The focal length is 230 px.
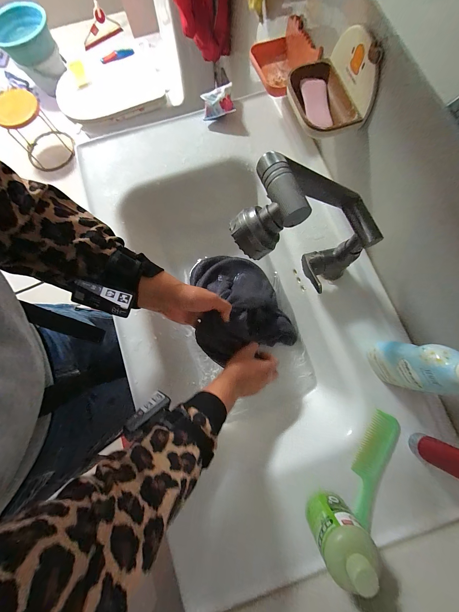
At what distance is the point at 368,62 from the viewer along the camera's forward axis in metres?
0.30

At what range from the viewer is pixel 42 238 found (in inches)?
10.33

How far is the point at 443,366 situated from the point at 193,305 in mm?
337

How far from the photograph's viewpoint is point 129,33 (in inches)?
68.77

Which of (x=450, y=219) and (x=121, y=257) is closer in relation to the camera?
(x=121, y=257)

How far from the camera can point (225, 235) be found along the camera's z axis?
565 mm

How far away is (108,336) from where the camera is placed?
65.7cm

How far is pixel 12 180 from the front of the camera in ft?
0.82

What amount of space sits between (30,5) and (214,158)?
1.89m

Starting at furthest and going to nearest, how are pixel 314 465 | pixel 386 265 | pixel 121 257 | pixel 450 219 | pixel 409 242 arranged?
pixel 386 265 → pixel 409 242 → pixel 450 219 → pixel 314 465 → pixel 121 257

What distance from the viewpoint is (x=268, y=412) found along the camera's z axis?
0.50 metres

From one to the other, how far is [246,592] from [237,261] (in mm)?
588

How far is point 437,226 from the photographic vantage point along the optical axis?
1.673ft

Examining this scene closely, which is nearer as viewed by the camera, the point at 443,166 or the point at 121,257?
the point at 121,257

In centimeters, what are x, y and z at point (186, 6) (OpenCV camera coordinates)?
(-13.1, -91.0, 70.0)

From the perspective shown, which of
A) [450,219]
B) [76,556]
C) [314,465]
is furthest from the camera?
[450,219]

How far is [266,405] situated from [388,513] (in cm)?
25.6

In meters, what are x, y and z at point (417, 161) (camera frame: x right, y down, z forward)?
(0.344, -0.265, 0.423)

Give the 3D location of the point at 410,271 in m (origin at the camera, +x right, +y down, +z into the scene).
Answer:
(0.473, -0.090, 0.602)

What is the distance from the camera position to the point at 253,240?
0.691ft

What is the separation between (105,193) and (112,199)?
19mm

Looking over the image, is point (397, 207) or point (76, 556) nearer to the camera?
point (76, 556)

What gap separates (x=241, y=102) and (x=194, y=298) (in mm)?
491
